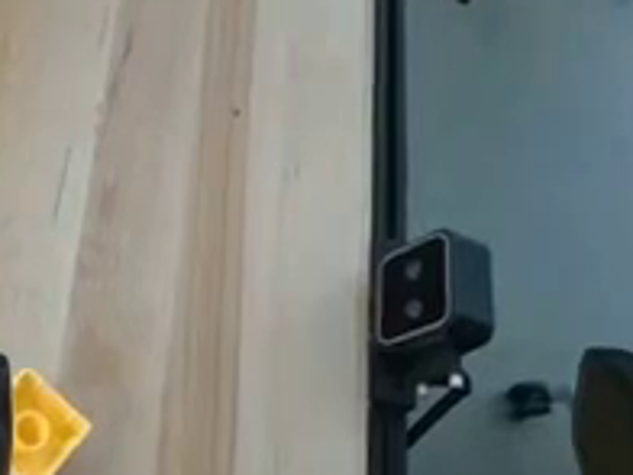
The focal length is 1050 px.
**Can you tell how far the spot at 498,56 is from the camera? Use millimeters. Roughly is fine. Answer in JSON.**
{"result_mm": 2014}

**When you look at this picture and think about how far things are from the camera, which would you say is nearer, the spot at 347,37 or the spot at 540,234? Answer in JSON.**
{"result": "spot at 347,37"}

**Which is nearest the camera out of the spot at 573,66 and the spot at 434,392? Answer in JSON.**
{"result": "spot at 434,392"}

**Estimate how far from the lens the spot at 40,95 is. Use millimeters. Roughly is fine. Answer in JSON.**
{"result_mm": 424}

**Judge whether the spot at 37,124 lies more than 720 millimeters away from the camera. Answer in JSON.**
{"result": false}

